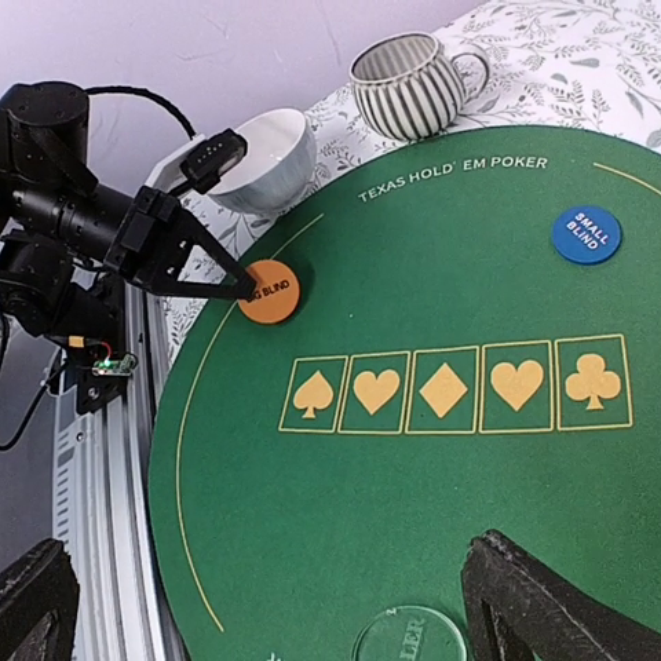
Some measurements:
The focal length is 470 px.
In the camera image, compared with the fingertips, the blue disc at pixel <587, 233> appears higher.
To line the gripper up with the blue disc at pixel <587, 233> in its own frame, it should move 21 centimetres to the right and 4 centimetres up.
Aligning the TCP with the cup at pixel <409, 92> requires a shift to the right.
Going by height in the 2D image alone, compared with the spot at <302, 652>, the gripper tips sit higher.
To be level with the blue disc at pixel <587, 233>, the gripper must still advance 19 centimetres.
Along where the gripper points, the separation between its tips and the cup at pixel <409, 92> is 32 centimetres.
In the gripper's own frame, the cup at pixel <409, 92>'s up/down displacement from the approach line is 12 centimetres up.
